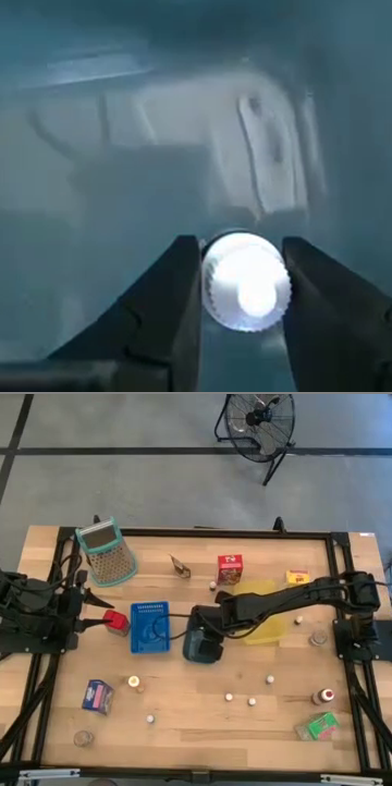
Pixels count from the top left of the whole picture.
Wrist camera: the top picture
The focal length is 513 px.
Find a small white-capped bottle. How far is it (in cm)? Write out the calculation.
Position in the image: (243, 284)
Endpoints: (246, 233), (246, 331)
Size in pixels = 331 - 233 = 98 px
Real size ≈ 1.8 cm
Depth = focal length × real size / size in pixels = 513 × 1.8 / 98 = 9.4 cm
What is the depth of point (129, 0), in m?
0.104
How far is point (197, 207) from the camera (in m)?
0.138
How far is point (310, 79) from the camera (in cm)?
13.5
